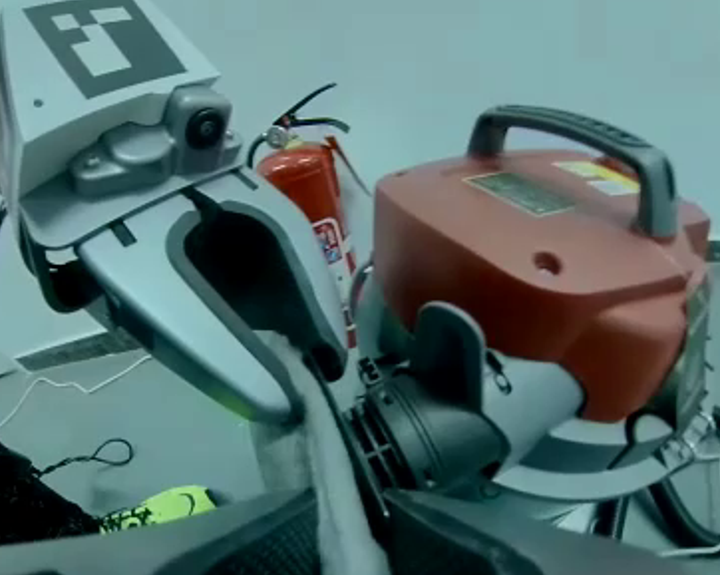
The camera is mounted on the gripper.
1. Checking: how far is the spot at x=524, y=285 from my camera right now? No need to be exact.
about 0.10 m
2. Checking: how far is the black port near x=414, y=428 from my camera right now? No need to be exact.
about 0.11 m
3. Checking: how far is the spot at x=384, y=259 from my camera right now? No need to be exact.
about 0.18 m
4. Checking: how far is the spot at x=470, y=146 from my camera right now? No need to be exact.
about 0.21 m
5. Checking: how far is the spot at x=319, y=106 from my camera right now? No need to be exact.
about 0.50 m
